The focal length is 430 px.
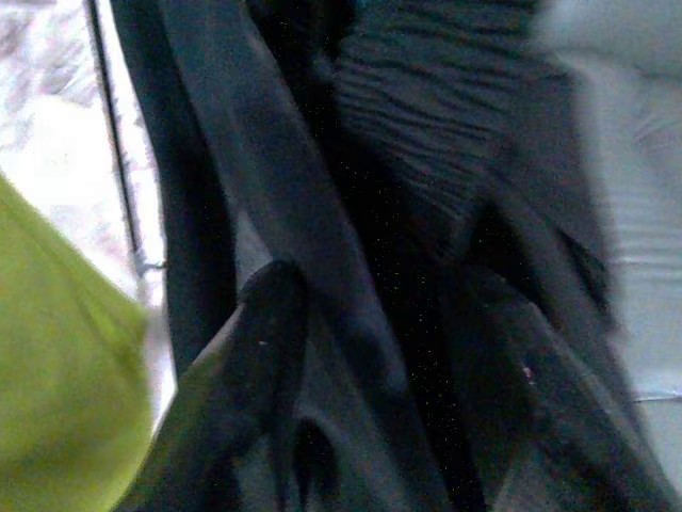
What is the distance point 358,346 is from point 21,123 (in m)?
1.274

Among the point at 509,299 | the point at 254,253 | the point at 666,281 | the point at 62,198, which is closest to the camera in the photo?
the point at 509,299

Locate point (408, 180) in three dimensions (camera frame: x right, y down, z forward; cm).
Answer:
(1.5, -1.6, 9.4)

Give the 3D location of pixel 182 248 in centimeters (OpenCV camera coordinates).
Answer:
(-4.4, -0.1, 12.0)

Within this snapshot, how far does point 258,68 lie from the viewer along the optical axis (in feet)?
0.308

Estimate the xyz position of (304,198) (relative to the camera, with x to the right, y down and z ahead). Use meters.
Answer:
(-0.008, -0.011, 0.090)

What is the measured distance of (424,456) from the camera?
8.8 cm

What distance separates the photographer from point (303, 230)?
9.1 cm

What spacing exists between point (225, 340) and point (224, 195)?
2.31 inches

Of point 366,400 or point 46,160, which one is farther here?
point 46,160

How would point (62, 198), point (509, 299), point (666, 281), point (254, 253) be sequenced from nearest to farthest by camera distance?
1. point (509, 299)
2. point (254, 253)
3. point (666, 281)
4. point (62, 198)

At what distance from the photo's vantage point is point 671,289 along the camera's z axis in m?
0.464

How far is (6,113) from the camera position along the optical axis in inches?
41.47

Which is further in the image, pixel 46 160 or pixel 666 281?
pixel 46 160

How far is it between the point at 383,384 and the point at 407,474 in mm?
19

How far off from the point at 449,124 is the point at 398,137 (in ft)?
0.036

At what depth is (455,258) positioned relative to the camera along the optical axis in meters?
0.093

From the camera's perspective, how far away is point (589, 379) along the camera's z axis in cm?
6.1

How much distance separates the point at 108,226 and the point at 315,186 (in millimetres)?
954

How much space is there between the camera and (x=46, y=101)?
108.9 centimetres

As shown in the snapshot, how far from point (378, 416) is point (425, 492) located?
0.056 ft

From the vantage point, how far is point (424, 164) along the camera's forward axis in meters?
0.091
